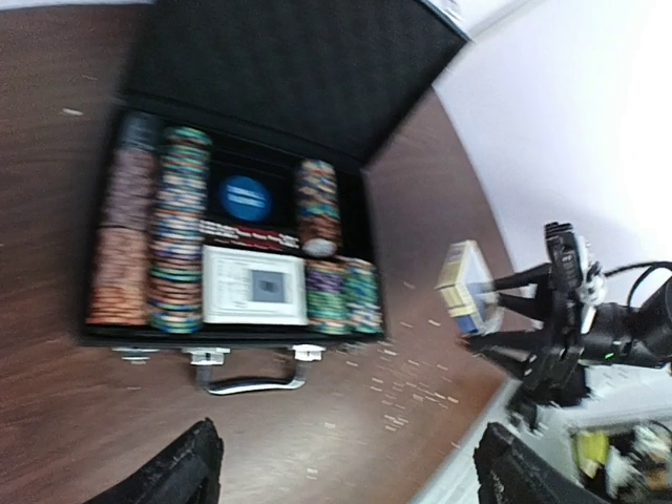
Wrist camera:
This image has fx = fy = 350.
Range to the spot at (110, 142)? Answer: Roughly 23.6 cm
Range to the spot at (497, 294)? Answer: Roughly 34.6 cm
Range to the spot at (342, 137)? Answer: Roughly 38.8 cm
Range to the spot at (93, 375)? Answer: Roughly 21.2 cm
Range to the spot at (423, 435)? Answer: Roughly 41.2 cm
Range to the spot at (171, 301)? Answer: Roughly 23.6 cm
